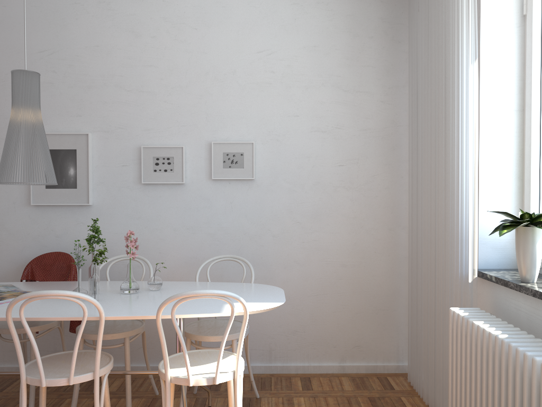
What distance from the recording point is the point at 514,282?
200 cm

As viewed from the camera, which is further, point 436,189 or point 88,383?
point 88,383

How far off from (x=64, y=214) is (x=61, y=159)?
0.40 meters

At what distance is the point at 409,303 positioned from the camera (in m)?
3.28

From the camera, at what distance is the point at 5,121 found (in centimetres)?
344

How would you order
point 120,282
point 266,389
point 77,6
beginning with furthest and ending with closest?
point 77,6 → point 266,389 → point 120,282

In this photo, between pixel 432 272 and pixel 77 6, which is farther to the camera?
pixel 77 6

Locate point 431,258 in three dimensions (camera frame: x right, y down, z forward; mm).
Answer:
(975, 286, 2849)

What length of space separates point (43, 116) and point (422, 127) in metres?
2.68

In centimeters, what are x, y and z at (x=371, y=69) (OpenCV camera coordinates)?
(74, -105, 346)

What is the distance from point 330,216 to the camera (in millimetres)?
3482

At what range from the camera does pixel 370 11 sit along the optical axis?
345 cm

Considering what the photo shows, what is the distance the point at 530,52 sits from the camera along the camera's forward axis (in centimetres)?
230

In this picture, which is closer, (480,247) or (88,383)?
(480,247)

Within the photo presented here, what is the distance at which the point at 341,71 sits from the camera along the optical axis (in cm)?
346

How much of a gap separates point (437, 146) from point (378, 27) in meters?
1.23

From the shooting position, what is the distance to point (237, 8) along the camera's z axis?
3441 millimetres

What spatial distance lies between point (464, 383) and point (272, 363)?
1.72 m

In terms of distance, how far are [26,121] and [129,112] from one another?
1.11m

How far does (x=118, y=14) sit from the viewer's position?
343 centimetres

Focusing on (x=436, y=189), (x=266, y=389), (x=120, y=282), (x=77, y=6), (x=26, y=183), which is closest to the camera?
(x=26, y=183)

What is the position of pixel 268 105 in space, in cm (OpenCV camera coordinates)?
(-2, -78, 346)

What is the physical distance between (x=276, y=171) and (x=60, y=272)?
1662 millimetres
